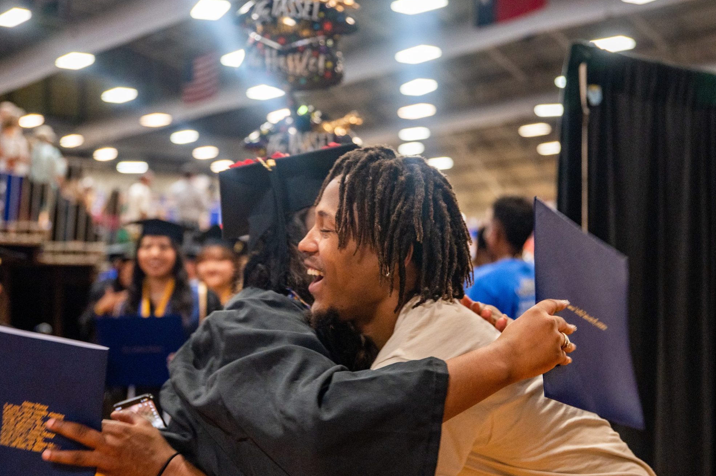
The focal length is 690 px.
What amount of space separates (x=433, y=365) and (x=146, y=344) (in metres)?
2.37

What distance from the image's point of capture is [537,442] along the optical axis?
153cm

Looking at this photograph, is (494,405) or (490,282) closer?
(494,405)

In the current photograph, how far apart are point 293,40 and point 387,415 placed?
2.14m

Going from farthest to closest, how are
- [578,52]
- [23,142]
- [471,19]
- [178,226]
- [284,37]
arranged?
[471,19] → [23,142] → [178,226] → [284,37] → [578,52]

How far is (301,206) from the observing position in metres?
1.97

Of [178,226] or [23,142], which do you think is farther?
[23,142]

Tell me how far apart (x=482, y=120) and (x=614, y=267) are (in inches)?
545

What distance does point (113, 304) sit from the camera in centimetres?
564

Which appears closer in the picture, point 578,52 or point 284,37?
point 578,52

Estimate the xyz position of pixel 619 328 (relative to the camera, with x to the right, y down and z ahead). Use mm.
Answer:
(686, 237, 1801)

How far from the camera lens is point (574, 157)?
248cm

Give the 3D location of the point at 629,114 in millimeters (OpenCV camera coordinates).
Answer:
(1031, -467, 2602)

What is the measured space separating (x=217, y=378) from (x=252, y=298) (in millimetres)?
294

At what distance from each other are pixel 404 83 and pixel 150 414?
12981 millimetres

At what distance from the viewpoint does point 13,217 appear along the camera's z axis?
7.64m

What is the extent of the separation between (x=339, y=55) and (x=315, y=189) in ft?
4.85

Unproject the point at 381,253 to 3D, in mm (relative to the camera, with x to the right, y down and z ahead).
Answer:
(57, 36, 1623)

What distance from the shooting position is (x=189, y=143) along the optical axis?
63.3 feet

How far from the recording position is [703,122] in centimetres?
273

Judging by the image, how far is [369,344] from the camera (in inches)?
70.6

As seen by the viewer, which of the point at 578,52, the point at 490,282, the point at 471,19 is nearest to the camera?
the point at 578,52

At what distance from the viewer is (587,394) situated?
1581mm
